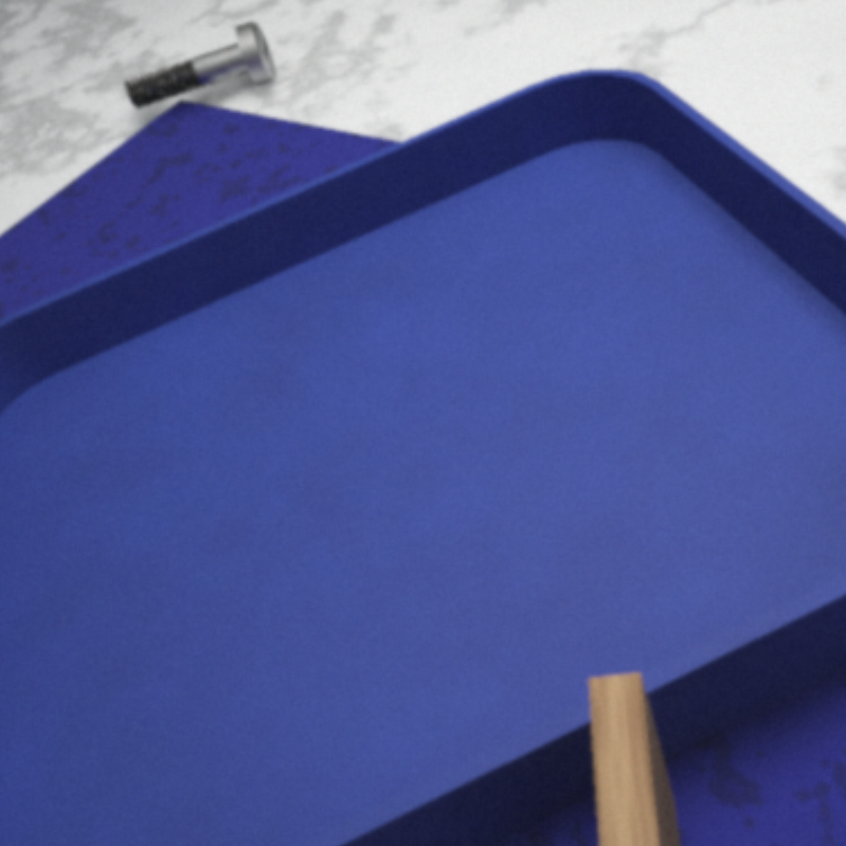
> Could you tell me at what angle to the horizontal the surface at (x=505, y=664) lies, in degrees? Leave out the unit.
0
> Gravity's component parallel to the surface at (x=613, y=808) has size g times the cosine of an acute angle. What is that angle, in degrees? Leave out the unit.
88
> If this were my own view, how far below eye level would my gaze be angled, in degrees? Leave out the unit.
43
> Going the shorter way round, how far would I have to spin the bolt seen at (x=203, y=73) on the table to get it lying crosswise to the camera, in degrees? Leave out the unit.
7
